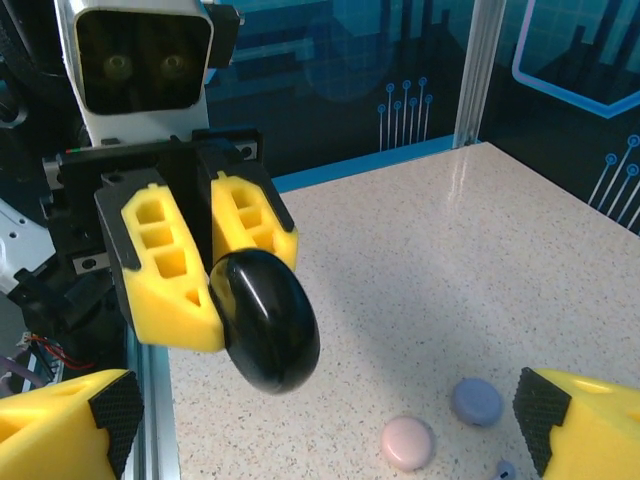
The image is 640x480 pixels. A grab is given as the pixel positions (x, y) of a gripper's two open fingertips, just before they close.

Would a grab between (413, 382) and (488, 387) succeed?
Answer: No

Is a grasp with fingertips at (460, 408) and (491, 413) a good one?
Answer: No

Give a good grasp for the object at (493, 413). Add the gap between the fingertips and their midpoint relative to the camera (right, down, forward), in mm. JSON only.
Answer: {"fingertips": [[443, 389], [509, 423]], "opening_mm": 71, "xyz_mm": [162, 170, 409]}

